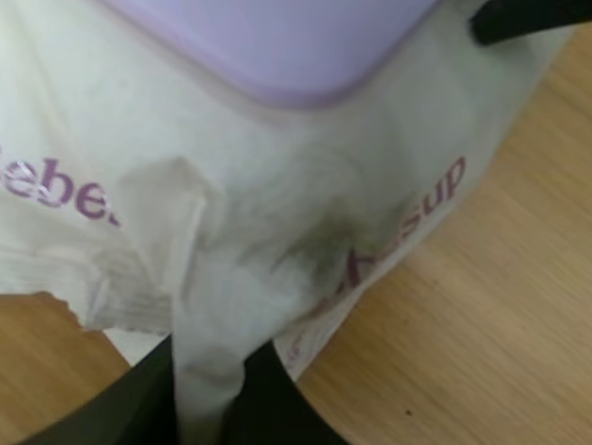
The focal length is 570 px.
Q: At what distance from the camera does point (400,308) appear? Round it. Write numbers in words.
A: sixteen centimetres
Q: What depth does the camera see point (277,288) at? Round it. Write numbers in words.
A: ten centimetres
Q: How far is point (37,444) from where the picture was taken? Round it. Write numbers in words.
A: seven centimetres
